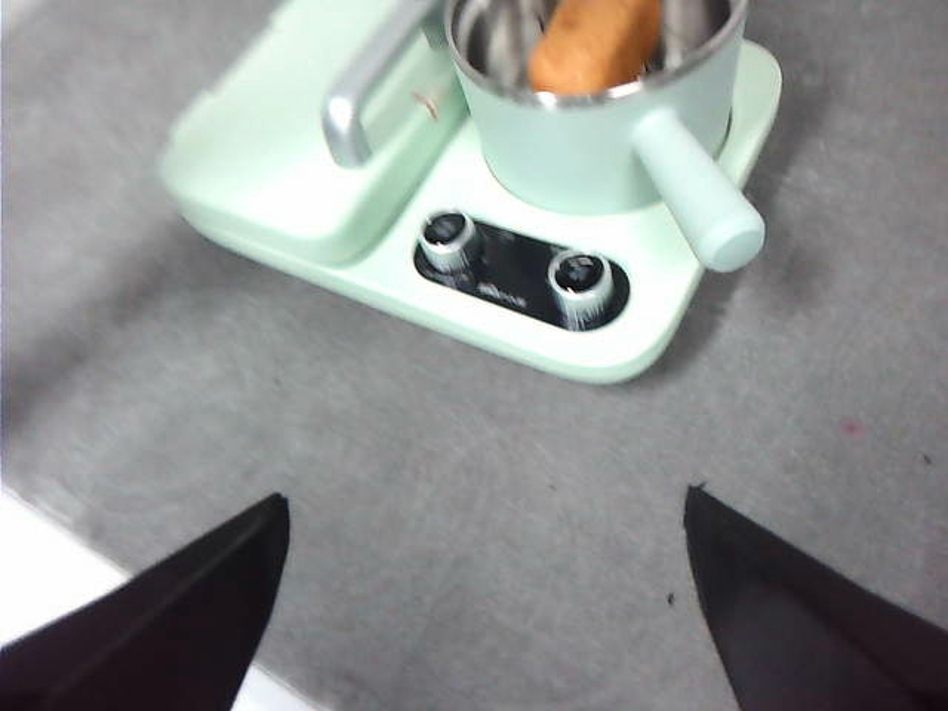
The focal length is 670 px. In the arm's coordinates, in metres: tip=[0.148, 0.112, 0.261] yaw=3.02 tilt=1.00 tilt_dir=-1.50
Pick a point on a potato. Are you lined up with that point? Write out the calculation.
Potato: at (596, 45)
Going straight down, the gripper lands at: (625, 701)
Error right in the image ≈ 0.030 m (as if seen from straight overhead; perspective puts the point's pixel left of the landing spot)
Error up in the image ≈ 0.281 m
Image right, in the arm's axes = (cos(yaw), sin(yaw)) = (cos(3.02), sin(3.02)) = (-0.993, 0.121)
Image up, in the arm's axes = (-sin(yaw), cos(yaw)) = (-0.121, -0.993)
Move = error right · image right + error up · image up = 0.030 · (-0.993, 0.121) + 0.281 · (-0.121, -0.993) = (-0.064, -0.275) m
New position = tip + move = (0.148, 0.112) + (-0.064, -0.275) = (0.084, -0.163) m
Distance to move = √((-0.064)² + (-0.275)²) = 0.282 m
Lined up (within 0.02 m)? 0.282 ≥ 0.02, so no
